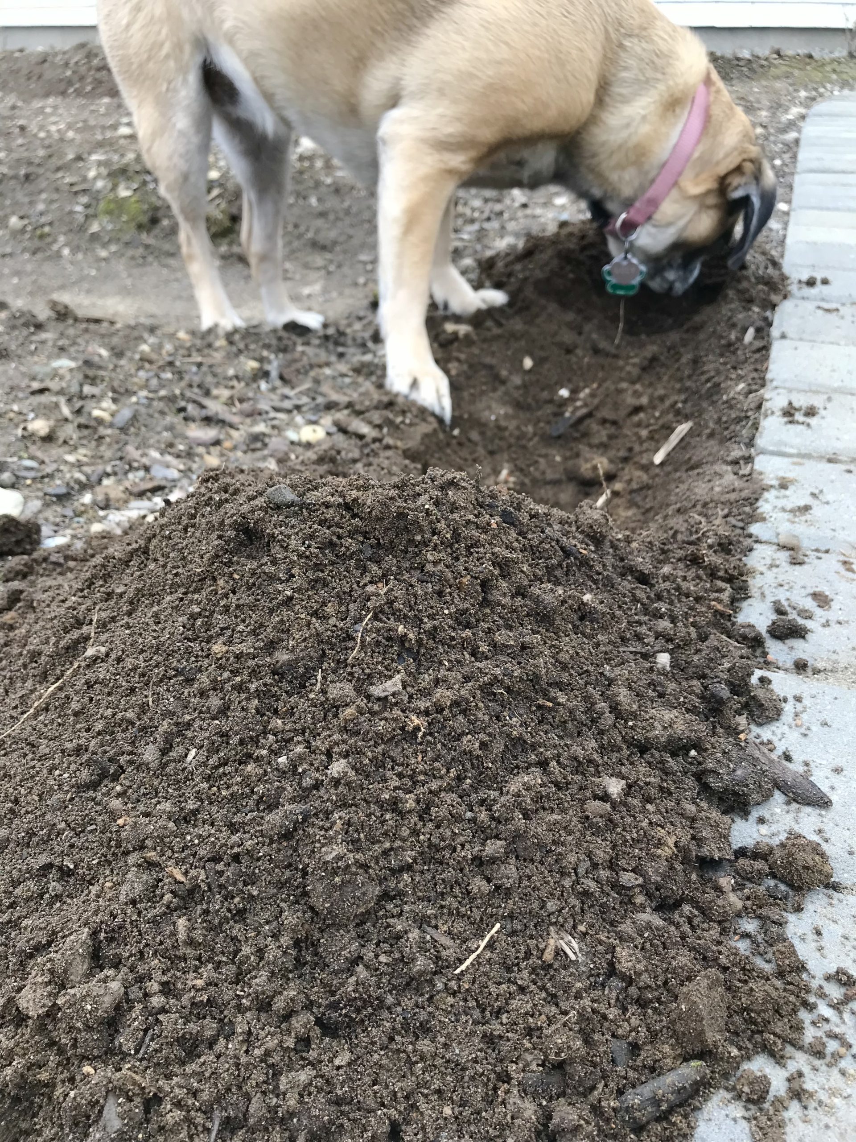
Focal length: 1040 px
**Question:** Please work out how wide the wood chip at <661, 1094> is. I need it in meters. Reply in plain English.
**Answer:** I'd estimate 0.023 meters.

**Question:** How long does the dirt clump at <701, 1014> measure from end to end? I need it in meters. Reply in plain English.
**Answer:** Estimated 0.059 meters.

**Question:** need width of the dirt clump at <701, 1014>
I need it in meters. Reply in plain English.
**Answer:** Somewhere near 0.034 meters.

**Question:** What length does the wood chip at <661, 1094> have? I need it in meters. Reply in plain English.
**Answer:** Somewhere around 0.066 meters.

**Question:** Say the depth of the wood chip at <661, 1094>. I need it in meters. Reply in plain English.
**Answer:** About 0.684 meters.

